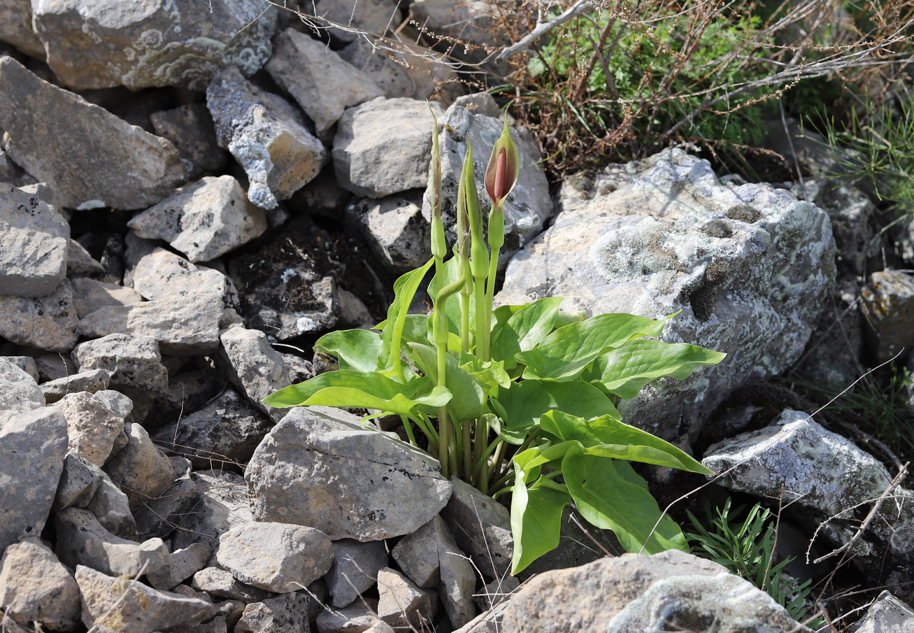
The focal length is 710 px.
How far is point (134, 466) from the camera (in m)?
2.498
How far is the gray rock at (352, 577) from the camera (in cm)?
239.1
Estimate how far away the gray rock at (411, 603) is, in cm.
229.9
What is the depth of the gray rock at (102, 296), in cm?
318.6
